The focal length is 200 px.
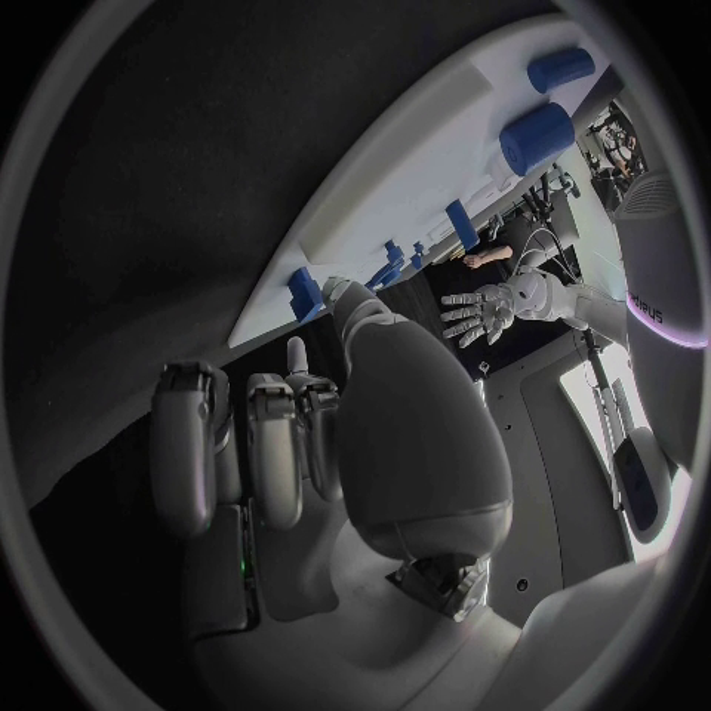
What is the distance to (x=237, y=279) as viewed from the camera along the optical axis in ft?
0.33

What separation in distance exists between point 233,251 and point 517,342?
3.67 meters

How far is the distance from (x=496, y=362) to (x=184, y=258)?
12.281ft

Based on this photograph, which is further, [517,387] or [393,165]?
[517,387]

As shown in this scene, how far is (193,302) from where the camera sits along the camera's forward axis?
8.6 cm

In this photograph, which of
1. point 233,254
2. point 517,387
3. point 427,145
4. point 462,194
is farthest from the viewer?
point 517,387

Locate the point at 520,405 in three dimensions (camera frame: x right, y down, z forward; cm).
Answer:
(216.7, 51.0, 196.6)

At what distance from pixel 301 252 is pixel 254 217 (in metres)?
0.04

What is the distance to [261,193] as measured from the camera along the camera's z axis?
0.06 m

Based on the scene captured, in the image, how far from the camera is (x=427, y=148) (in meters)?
0.06

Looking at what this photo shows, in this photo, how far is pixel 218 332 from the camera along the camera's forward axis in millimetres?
134

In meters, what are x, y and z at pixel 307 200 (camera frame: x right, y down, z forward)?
(-0.021, -0.060, 0.086)

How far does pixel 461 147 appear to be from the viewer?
0.07 m

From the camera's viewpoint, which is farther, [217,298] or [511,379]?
[511,379]

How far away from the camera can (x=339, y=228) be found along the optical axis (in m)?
0.09

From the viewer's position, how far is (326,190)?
79 millimetres

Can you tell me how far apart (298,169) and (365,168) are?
0.090ft

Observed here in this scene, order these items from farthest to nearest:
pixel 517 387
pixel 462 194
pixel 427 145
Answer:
1. pixel 517 387
2. pixel 462 194
3. pixel 427 145

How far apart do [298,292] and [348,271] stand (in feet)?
0.29

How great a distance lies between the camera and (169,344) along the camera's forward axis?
0.312ft

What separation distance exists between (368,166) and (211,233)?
0.220 feet

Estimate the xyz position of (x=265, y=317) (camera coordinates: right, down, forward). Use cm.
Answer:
(-7.1, -2.5, 16.1)

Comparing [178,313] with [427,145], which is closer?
[427,145]
